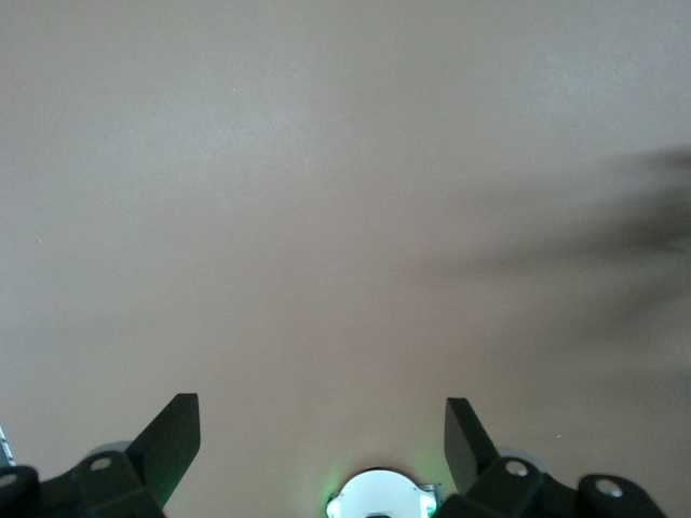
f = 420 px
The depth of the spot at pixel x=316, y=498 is 73 cm.
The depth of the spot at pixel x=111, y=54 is 57 cm.
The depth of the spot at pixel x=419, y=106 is 57 cm.
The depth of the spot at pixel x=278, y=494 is 74 cm.
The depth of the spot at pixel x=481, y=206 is 60 cm.
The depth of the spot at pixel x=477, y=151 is 58 cm.
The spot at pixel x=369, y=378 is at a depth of 67 cm.
